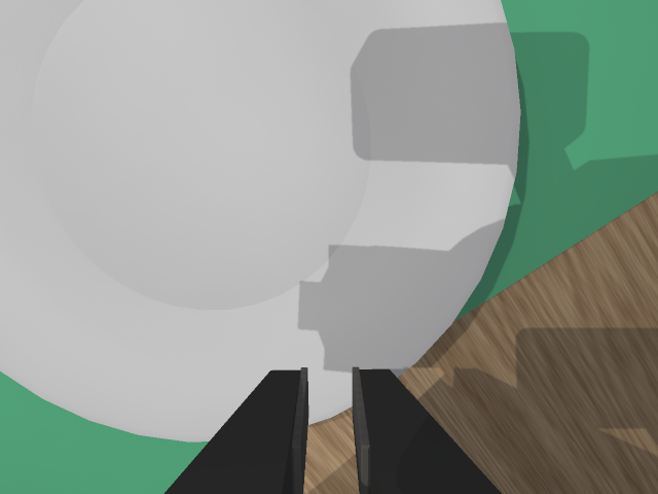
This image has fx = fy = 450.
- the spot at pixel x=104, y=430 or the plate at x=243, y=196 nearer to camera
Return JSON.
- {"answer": "plate at x=243, y=196"}
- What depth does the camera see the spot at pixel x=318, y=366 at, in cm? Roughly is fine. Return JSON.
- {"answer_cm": 18}
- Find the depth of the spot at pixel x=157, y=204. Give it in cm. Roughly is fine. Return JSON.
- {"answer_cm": 17}
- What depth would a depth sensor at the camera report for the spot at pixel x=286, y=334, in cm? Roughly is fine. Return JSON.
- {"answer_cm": 18}
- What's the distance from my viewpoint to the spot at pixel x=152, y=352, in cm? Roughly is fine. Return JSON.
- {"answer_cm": 18}
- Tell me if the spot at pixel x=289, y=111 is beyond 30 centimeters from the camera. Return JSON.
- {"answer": false}
